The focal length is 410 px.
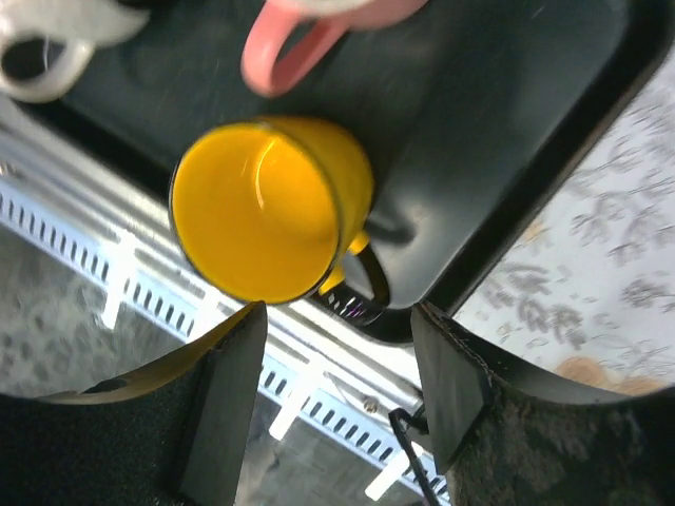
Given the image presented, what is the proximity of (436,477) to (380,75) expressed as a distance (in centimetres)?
29.4

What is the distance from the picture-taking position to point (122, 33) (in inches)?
9.11

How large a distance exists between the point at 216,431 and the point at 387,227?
191mm

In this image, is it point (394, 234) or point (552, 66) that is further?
point (394, 234)

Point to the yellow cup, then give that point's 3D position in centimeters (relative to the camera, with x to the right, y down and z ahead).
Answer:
(265, 206), at (-4.9, -3.3, 26.5)

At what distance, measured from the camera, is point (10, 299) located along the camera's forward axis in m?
0.389

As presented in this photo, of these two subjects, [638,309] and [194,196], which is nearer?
[194,196]

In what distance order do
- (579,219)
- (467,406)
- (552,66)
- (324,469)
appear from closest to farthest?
1. (467,406)
2. (552,66)
3. (579,219)
4. (324,469)

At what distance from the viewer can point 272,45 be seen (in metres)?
0.156

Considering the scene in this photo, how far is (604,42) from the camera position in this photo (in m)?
0.197

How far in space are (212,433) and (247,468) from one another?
34.0 centimetres

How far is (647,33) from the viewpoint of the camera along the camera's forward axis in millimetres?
182

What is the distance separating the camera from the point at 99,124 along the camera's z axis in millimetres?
293

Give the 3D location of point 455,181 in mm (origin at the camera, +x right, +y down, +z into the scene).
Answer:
(67, -45, 242)

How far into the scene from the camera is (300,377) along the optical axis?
0.326 metres

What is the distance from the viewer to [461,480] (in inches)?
3.55

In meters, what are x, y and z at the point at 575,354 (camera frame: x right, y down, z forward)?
(0.148, 0.062, 0.260)

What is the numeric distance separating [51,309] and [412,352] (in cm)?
33.1
